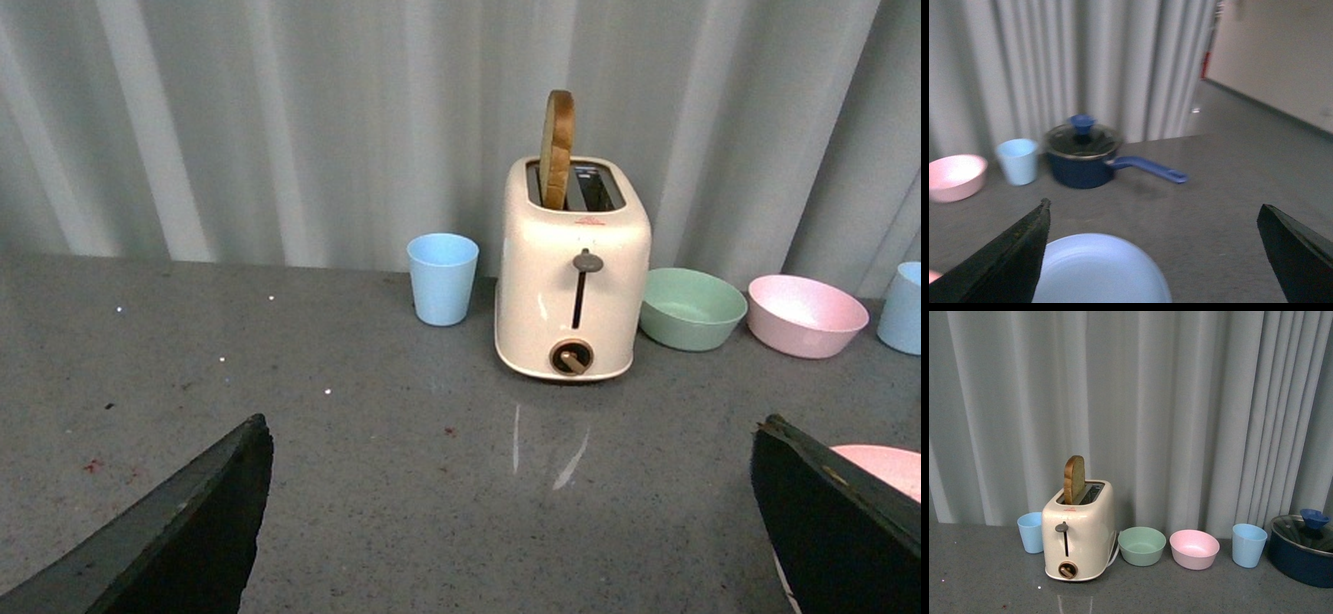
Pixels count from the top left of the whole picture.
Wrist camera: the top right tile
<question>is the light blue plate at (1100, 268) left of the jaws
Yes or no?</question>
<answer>yes</answer>
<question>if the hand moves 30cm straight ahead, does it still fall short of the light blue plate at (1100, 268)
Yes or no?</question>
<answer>no</answer>
